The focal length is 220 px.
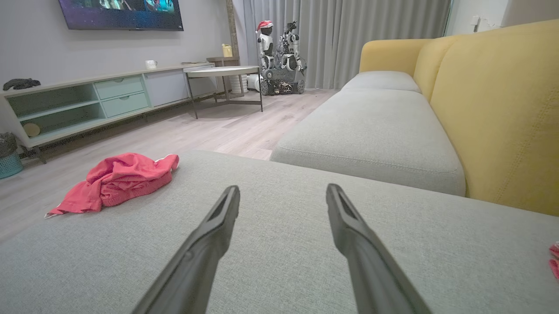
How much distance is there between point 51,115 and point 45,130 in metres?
0.128

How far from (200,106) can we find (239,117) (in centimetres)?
91.5

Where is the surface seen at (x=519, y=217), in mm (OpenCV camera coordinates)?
(386, 69, 326)

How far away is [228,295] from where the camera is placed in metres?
0.236

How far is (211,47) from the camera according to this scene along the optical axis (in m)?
3.126

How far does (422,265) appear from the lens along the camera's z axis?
248 mm

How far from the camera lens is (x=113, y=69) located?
2.074 meters

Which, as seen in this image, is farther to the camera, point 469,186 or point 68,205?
point 469,186

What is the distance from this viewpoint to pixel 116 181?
15.41 inches

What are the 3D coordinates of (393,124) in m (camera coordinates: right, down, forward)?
(0.403, -0.179, 0.756)

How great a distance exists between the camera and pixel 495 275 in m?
0.231

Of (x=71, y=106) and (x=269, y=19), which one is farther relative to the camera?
(x=269, y=19)

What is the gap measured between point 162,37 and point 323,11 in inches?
92.17

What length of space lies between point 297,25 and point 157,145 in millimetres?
3000

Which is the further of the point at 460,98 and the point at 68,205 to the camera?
the point at 460,98

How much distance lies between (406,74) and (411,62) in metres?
0.279

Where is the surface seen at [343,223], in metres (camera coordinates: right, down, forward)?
(0.024, 0.019, 0.082)

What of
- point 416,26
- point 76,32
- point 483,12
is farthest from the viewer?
point 416,26

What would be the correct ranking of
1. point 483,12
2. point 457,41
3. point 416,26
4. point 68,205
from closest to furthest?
point 68,205, point 457,41, point 483,12, point 416,26

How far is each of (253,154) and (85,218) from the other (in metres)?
1.134

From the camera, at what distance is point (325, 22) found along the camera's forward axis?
10.691 ft

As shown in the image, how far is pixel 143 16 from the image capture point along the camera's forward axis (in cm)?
215.2

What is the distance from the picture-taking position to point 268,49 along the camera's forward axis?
3497mm
